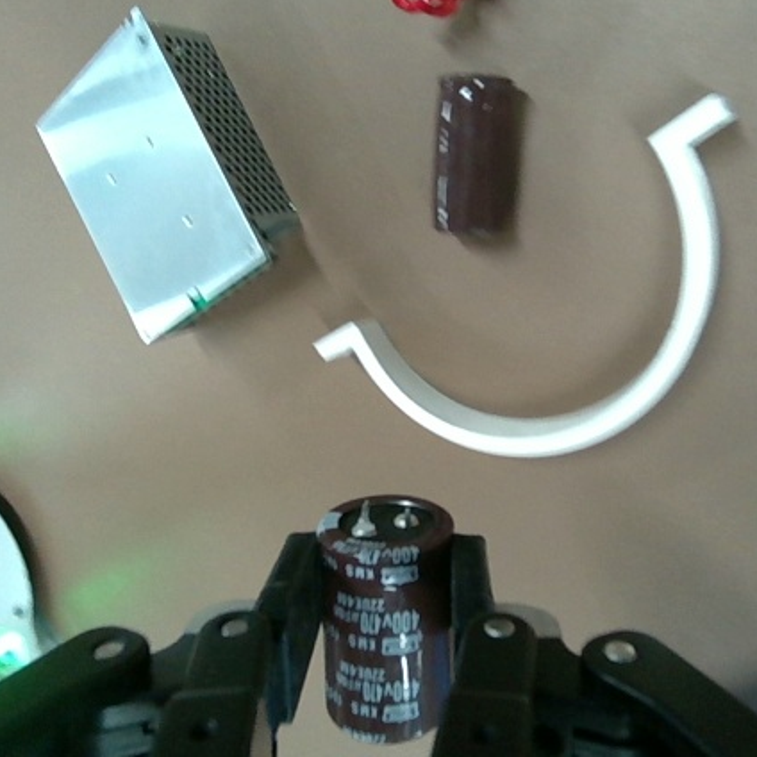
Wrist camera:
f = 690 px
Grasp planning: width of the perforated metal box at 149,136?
10.3 cm
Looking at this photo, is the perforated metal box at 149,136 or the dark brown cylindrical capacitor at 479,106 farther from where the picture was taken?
the perforated metal box
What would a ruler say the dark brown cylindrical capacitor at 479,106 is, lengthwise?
6.1 cm
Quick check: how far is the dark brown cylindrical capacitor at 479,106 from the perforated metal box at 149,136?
16.3 cm
